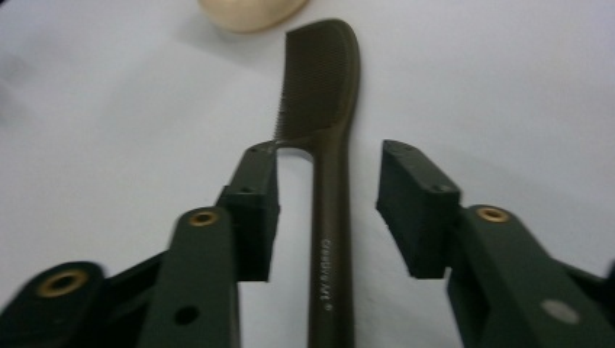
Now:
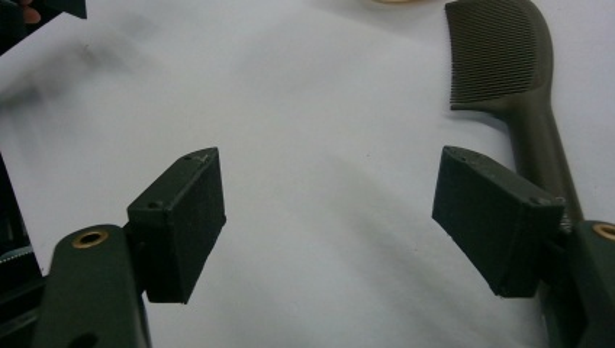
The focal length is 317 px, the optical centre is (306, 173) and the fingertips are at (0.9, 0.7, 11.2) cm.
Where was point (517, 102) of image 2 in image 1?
[321, 139]
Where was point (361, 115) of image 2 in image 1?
[204, 157]
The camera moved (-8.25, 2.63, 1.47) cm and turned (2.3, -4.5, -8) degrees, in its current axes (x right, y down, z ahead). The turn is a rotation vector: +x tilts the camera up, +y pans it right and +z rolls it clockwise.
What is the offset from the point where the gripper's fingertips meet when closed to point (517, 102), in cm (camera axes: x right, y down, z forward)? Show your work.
In image 1: (321, 139)
Lens distortion: small
Corrected for the turn = (321, 139) rotated by (-2.3, 4.5, 8) degrees = (350, 156)
Parallax in x = 350 - 517 = -167 px
Pixels from centre = 350 - 306 = 44 px
Depth = (focal length * move right - pixels from centre * move ahead) / parallax = (317 * (-8.25) - 44 * 1.47) / (-167) = (-2615.25 - 64.68) / (-167) = -2679.93 / (-167) = 16.0 cm
Right of the camera = (x - centre x) * depth / focal length = (517 - 306) * 16.0 / 317 = 10.6 cm
Down from the camera = (y - centre y) * depth / focal length = (102 - 173) * 16.0 / 317 = -3.6 cm
Offset = (right, down, depth) - fingertips = (10.6, -3.6, 16.0) - (0.9, 0.7, 11.2) = (9.7, -4.3, 4.8) cm
Between the fingers? no
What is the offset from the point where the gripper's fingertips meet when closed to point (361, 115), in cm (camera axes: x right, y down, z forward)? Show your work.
In image 1: (204, 157)
Lens distortion: small
Corrected for the turn = (204, 157) rotated by (-2.3, 4.5, 8) degrees = (233, 158)
Parallax in x = 233 - 361 = -128 px
Pixels from centre = 233 - 306 = -73 px
Depth = (focal length * move right - pixels from centre * move ahead) / parallax = (317 * (-8.25) - (-73) * 1.47) / (-128) = (-2615.25 - (-107.31)) / (-128) = -2507.94 / (-128) = 19.6 cm
Right of the camera = (x - centre x) * depth / focal length = (361 - 306) * 19.6 / 317 = 3.4 cm
Down from the camera = (y - centre y) * depth / focal length = (115 - 173) * 19.6 / 317 = -3.6 cm
Offset = (right, down, depth) - fingertips = (3.4, -3.6, 19.6) - (0.9, 0.7, 11.2) = (2.5, -4.3, 8.4) cm
Between the fingers? no
